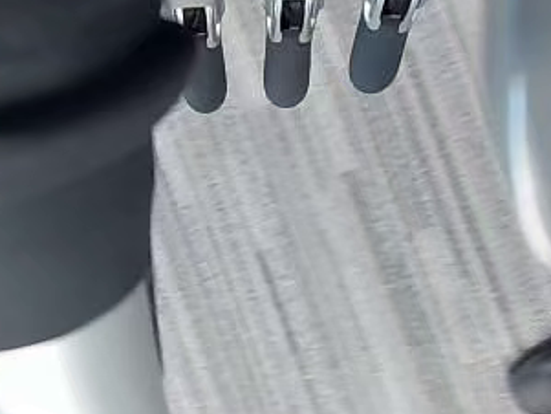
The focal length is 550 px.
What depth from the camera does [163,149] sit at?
624 millimetres

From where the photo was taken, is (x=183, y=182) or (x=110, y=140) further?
(x=183, y=182)

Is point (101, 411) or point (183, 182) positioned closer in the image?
point (101, 411)

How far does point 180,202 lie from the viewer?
62.7cm

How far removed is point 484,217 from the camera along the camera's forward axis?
0.556 metres

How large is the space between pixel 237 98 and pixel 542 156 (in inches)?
18.29

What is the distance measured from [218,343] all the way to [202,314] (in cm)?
3.9

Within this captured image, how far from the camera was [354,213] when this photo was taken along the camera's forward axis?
58.4cm

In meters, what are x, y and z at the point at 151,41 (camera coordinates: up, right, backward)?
(0.017, -0.013, -0.055)

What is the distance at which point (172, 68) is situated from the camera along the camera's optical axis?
56 mm

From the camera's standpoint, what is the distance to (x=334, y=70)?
1.874 feet

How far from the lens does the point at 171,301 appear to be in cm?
64.5

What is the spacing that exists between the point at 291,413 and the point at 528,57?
543mm

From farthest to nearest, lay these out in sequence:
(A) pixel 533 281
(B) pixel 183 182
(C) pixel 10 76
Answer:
(B) pixel 183 182 → (A) pixel 533 281 → (C) pixel 10 76

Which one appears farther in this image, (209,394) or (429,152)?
(209,394)

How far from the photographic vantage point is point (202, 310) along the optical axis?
637 millimetres

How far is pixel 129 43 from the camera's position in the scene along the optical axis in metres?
0.052

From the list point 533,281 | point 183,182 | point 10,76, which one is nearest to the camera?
point 10,76

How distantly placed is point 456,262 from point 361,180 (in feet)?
0.402

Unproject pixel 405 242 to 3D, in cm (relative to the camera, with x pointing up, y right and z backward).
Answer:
(-3.6, 12.9, -57.5)

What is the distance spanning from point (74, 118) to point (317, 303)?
0.571 m

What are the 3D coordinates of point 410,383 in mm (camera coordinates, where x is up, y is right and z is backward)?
(-184, 139, -591)
